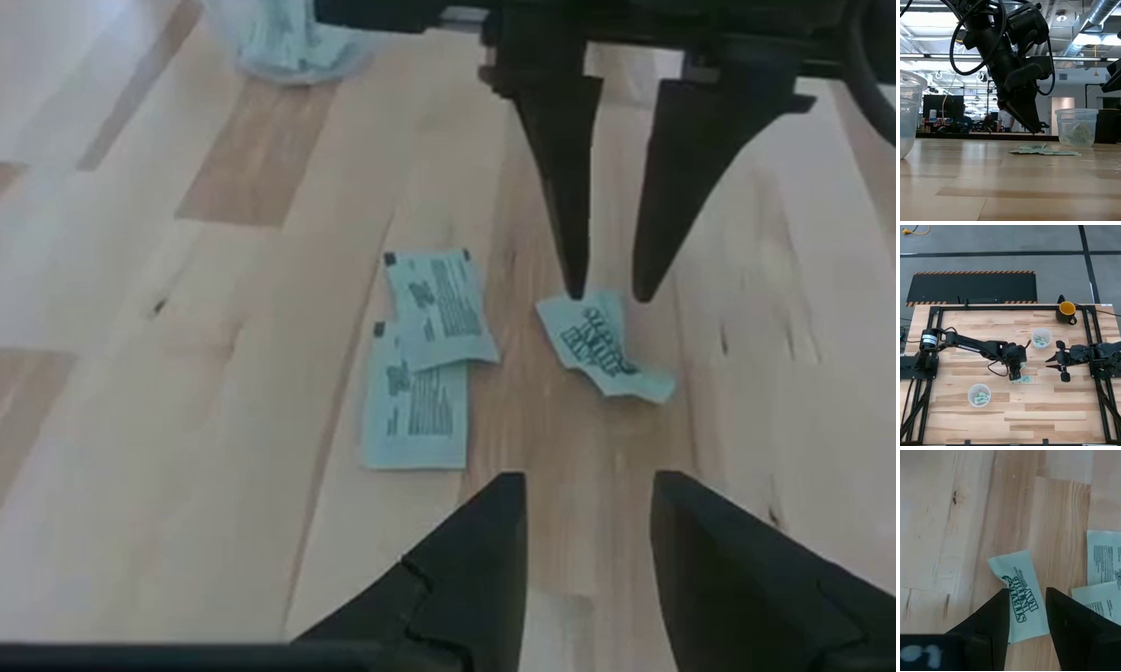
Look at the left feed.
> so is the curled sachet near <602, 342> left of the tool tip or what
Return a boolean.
False
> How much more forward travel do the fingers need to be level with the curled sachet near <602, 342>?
Approx. 16.3 centimeters
